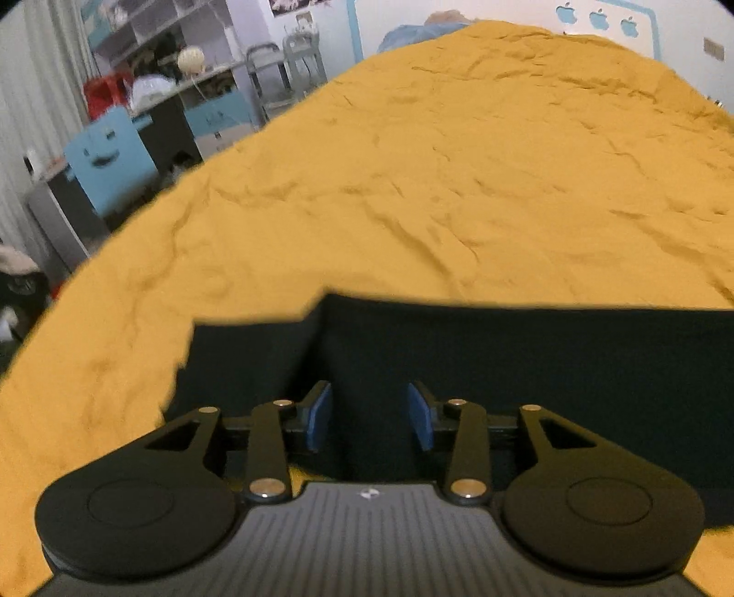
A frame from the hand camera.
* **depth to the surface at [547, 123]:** 54 cm
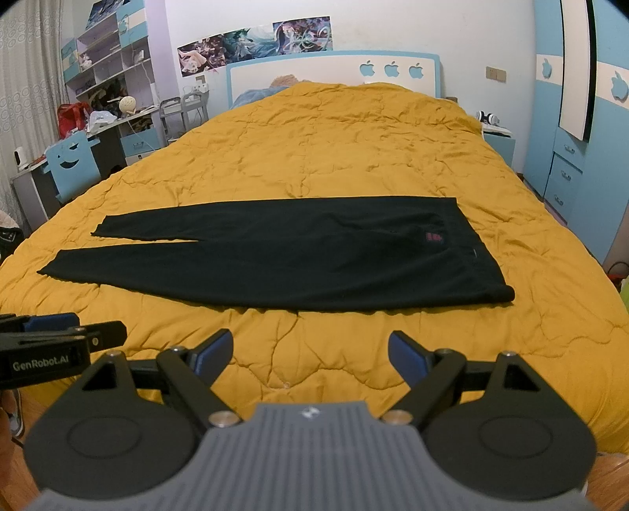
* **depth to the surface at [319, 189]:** 70 cm
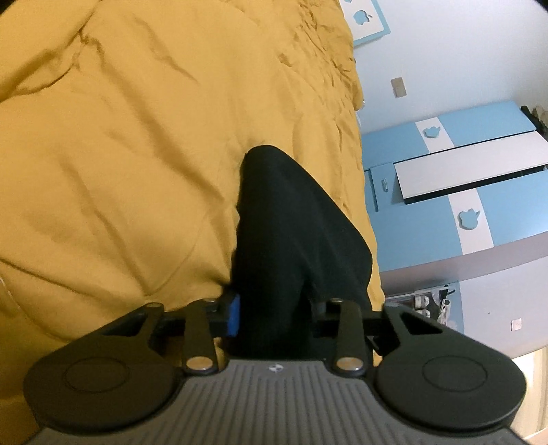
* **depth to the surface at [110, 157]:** 7 cm
